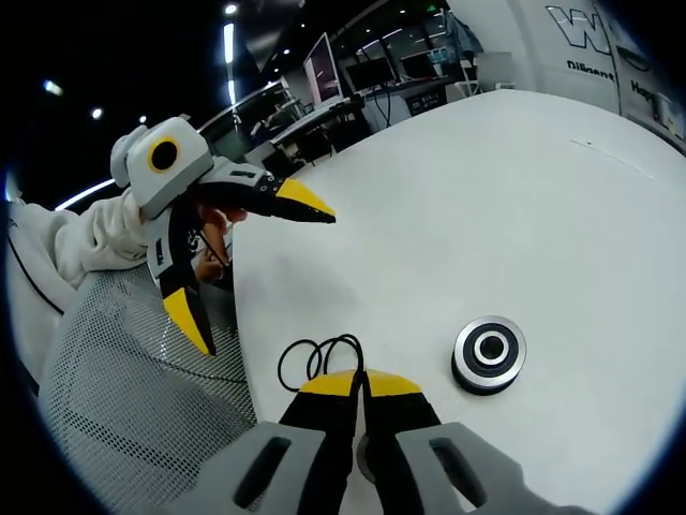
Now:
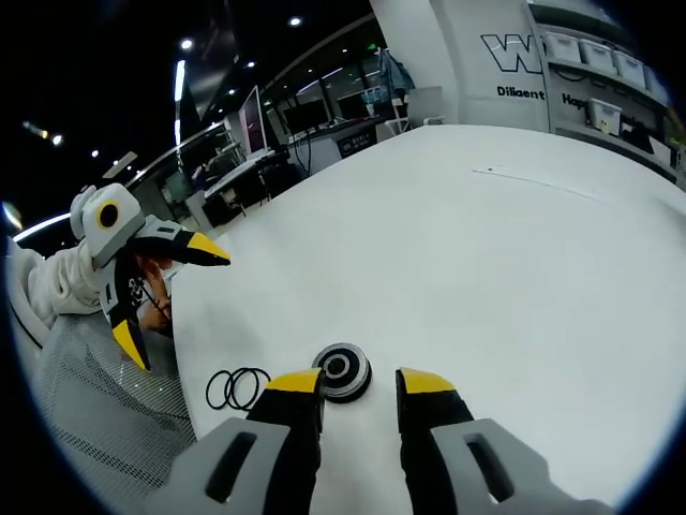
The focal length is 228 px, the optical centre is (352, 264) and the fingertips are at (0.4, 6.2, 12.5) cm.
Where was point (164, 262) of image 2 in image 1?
[236, 213]
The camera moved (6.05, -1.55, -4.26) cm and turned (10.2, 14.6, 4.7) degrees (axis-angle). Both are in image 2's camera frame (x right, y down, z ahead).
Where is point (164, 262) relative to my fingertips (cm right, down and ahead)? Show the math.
Same point in image 1: (236, 213)
Lens distortion: too large to triangulate
Depth ~ 19.4 cm
Right of the camera ~ -21.3 cm
Down from the camera ~ -0.2 cm
From the fingertips = (right, down, depth) - fingertips = (-21.3, -0.2, 19.4) - (0.4, 6.2, 12.5) = (-21.7, -6.4, 6.9) cm
Would closing now pinch that exact spot? no
